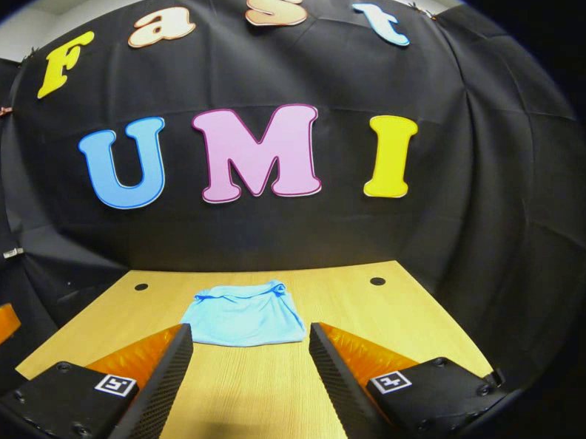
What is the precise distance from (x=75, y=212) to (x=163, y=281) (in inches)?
18.28

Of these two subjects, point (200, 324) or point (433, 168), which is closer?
point (200, 324)

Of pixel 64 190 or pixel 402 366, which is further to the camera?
pixel 64 190

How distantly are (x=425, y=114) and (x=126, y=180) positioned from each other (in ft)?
3.293

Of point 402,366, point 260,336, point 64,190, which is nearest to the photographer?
point 402,366

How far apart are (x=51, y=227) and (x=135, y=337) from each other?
0.640 metres

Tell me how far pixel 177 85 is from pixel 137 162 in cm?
30.1

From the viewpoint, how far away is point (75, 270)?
0.617 metres

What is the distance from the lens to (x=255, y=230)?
2.455ft

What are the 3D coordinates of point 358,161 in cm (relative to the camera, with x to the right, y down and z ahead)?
(20.2, -19.5, 67.9)

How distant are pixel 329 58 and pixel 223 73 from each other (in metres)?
0.310

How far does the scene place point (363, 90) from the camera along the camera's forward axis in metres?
0.582

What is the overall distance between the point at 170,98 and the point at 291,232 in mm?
603

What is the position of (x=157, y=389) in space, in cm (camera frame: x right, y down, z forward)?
(-5.4, 8.6, 6.5)

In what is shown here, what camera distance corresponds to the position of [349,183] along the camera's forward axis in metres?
0.706

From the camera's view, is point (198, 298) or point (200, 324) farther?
point (198, 298)

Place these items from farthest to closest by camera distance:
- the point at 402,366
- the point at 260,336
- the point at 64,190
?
the point at 64,190, the point at 260,336, the point at 402,366

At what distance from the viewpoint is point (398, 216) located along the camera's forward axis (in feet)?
2.526

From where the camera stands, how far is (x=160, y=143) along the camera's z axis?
58.4 cm

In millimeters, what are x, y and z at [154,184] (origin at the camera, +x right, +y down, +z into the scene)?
(-416, -125, 625)

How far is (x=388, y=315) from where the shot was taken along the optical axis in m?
0.540

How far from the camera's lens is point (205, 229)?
0.728 metres

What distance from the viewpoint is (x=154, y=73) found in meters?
0.488
